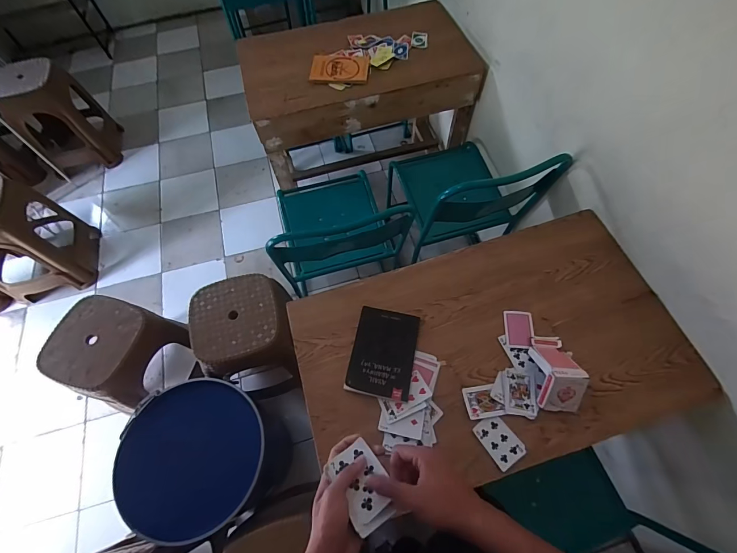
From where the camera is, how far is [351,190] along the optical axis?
1.274m

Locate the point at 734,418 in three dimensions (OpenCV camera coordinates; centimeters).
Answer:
(73.0, 28.3, 70.4)

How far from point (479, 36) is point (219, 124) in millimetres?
1511

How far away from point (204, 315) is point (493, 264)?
0.840 meters

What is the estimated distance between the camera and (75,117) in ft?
5.736

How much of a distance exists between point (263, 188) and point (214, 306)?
0.919 metres

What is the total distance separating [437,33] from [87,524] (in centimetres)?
210.5

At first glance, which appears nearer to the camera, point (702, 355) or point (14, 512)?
point (702, 355)

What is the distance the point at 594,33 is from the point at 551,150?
28.3cm

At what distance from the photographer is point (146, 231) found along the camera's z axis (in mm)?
1780

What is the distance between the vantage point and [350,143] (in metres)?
1.870

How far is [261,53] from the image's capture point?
1218mm

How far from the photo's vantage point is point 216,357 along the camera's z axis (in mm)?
1030

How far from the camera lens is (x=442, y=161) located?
53.94 inches

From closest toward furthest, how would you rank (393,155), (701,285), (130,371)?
1. (701,285)
2. (130,371)
3. (393,155)

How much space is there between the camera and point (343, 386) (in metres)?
0.727

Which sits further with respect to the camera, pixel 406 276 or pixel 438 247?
pixel 438 247

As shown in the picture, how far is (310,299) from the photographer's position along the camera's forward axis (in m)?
0.843

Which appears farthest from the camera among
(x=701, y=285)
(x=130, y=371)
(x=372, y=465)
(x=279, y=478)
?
(x=279, y=478)

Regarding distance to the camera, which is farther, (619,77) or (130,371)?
(130,371)

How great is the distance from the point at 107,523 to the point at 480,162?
74.29 inches

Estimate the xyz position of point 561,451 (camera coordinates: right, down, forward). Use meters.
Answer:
(0.372, 0.336, 0.679)

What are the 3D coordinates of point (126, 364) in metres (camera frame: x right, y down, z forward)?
(-0.718, 0.261, 1.048)
